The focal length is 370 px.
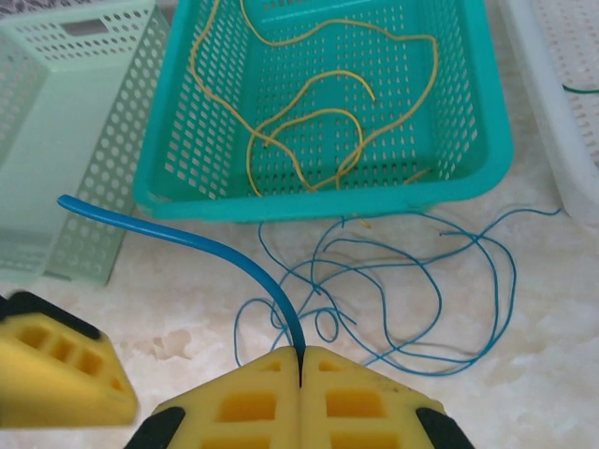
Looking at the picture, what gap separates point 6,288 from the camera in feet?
1.344

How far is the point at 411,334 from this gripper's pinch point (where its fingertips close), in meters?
0.219

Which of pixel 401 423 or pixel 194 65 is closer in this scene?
pixel 401 423

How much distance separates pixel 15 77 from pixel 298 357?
0.618 meters

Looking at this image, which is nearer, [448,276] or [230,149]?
[448,276]

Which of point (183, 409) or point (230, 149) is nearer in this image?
point (183, 409)

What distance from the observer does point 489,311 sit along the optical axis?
0.920 ft

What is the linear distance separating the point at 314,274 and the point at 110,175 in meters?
0.228

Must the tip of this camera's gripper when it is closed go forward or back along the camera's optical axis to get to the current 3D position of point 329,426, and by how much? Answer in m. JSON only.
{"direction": "back", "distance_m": 0.034}

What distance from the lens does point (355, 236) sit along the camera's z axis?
1.084ft

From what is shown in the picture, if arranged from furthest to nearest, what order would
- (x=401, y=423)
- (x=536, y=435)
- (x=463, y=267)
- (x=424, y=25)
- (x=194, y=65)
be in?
(x=424, y=25) > (x=194, y=65) > (x=463, y=267) > (x=536, y=435) > (x=401, y=423)

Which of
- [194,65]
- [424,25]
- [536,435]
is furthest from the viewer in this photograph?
[424,25]

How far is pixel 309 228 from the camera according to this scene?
345 millimetres

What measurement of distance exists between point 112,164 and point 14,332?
26.5 cm

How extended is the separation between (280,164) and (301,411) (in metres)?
0.328

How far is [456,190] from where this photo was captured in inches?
8.43

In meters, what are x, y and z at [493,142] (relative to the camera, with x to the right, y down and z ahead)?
(0.116, -0.051, 0.219)

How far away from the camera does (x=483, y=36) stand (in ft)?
0.817

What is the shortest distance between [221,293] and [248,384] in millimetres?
280

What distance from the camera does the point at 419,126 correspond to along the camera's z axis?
0.350m

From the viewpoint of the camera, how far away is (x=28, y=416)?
15.4 cm

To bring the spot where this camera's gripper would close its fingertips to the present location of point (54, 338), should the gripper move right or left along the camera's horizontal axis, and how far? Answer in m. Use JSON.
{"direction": "left", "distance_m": 0.101}

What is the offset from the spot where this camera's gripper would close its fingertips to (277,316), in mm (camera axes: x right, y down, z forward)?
(-20, 40, 222)

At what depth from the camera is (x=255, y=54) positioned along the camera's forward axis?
1.445ft

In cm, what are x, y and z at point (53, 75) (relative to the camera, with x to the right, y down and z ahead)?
(-36.5, -22.8, 54.1)

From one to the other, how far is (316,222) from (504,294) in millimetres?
165

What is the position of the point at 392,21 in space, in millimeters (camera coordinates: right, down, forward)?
(104, -233, 410)
